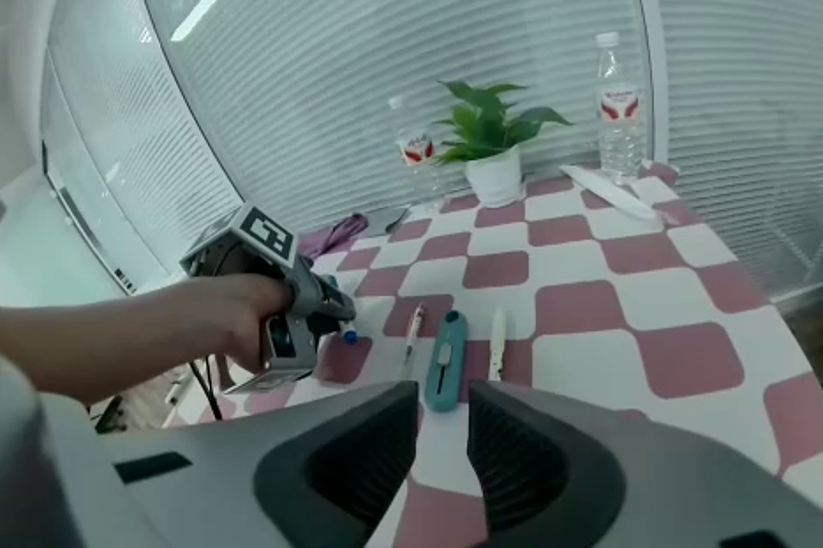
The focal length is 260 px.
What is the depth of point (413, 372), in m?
0.251
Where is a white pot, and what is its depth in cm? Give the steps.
Location: (494, 177)
Endpoints: (473, 187), (520, 173)
Apparent size = √((520 − 473)² + (187 − 173)²) = 49 px
True size ≈ 8.3 cm
Depth = focal length × true size / apparent size = 260 × 8.3 / 49 = 44.0 cm
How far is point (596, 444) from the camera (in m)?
0.054
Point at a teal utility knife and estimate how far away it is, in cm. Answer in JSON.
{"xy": [446, 365], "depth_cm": 22.9}
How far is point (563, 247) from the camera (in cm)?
32.2
